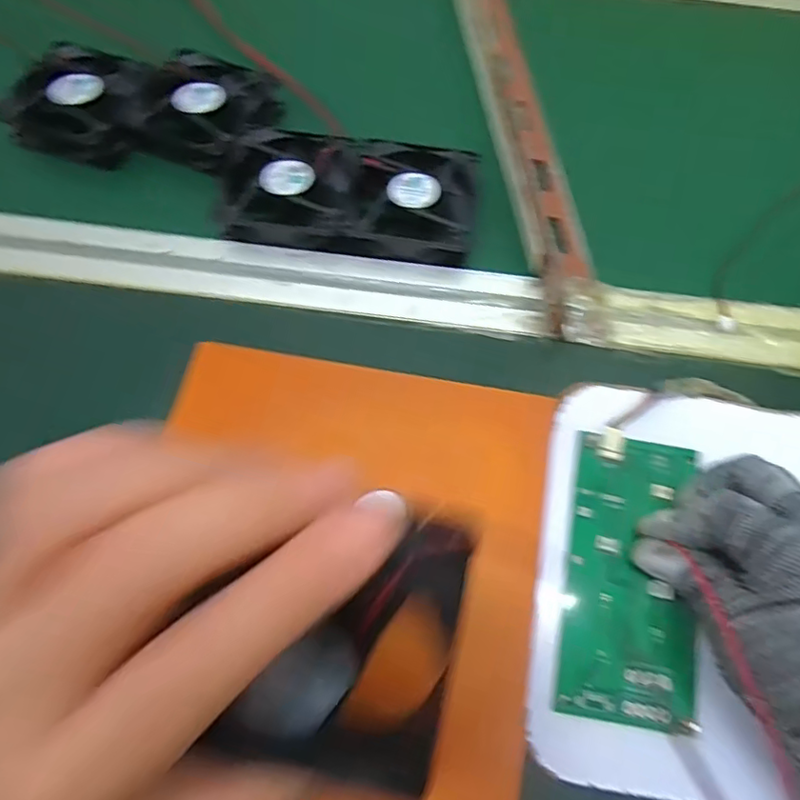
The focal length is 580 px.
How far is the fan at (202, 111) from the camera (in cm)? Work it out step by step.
Opposite edges: (146, 78), (282, 120)
Actual size ≈ 9.9 cm
Size in pixels = √((282 - 146)² + (120 - 78)²) = 142 px
Distance from the camera = focal length × actual size / size in pixels = 580 × 9.9 / 142 = 40.4 cm
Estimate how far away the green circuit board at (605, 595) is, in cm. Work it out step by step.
Opposite edges: (648, 441), (625, 726)
Actual size ≈ 14.1 cm
Size in pixels = √((648 - 625)² + (726 - 441)²) = 286 px
Distance from the camera = focal length × actual size / size in pixels = 580 × 14.1 / 286 = 28.6 cm
